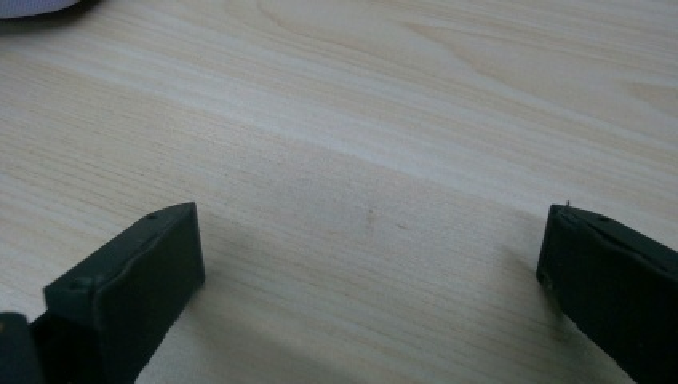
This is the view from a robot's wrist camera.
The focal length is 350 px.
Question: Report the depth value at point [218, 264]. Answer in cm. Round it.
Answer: 10

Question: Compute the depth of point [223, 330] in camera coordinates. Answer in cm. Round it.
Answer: 9

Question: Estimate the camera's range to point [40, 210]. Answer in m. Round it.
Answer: 0.11

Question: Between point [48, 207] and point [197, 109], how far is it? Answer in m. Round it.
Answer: 0.06

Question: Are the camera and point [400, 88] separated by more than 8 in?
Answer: no

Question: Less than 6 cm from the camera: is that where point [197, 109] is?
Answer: no

